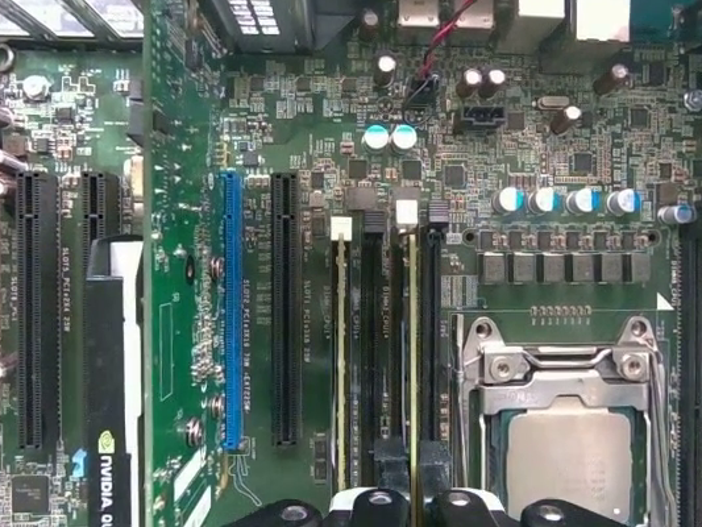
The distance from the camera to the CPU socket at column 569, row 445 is 17 cm.
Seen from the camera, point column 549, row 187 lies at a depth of 18 cm.
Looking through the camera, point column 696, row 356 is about 18 cm away.
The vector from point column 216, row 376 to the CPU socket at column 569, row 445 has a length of 12 cm.
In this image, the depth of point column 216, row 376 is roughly 16 cm.
